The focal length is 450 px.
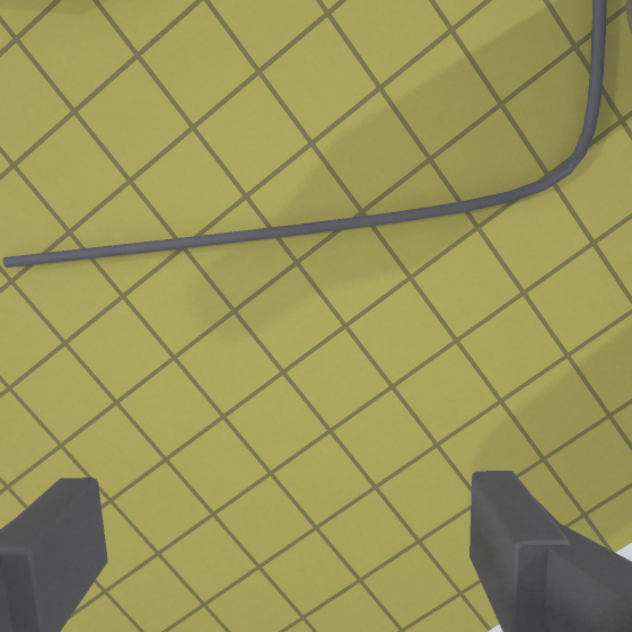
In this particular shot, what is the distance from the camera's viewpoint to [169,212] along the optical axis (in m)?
0.205

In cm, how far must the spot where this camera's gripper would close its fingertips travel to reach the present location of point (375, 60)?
18.3

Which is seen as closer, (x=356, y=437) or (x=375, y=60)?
(x=375, y=60)

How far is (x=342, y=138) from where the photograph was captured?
198 millimetres

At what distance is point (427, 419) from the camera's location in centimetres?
21.9

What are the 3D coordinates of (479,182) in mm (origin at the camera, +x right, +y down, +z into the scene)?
(73, -60, 200)

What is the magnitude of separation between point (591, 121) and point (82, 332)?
247 mm

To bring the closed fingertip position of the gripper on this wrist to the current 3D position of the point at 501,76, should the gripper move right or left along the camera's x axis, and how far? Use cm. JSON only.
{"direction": "right", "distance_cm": 8.7}

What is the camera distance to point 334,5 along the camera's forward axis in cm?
19.0

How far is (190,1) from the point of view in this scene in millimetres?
190

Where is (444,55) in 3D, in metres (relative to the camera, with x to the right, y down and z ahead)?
(0.055, -0.111, 0.192)

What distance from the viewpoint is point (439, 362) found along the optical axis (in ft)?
0.702

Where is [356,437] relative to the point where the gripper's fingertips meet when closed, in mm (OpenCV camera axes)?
(27, 13, 117)

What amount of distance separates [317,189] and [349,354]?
0.078 metres

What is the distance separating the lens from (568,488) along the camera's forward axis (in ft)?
0.732

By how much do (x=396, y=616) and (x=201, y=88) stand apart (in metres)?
0.277

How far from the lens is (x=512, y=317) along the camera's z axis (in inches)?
8.26

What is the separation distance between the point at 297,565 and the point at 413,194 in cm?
19.4

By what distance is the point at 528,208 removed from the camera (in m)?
0.202

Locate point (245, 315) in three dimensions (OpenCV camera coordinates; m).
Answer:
(-0.033, 0.000, 0.212)

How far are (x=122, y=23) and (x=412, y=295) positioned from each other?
0.567 feet

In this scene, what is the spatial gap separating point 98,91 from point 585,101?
21.1 cm
